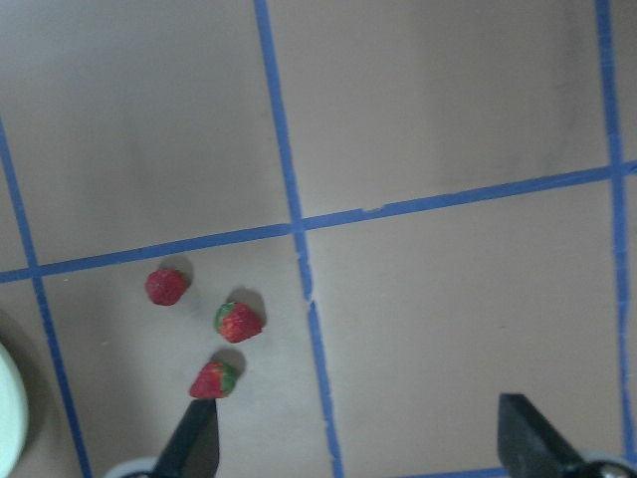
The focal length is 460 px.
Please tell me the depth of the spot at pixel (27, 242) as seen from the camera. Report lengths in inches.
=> I'd say 15.7 inches.
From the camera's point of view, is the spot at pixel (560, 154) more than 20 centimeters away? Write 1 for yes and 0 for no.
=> 1
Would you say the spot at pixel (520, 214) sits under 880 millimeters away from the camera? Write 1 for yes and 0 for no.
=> 1
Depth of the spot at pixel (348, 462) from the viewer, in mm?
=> Somewhere near 400 millimeters.
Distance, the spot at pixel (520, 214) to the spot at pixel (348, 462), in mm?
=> ~252 millimeters
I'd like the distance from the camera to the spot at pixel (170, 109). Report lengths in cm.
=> It's roughly 36.8 centimeters from the lens.
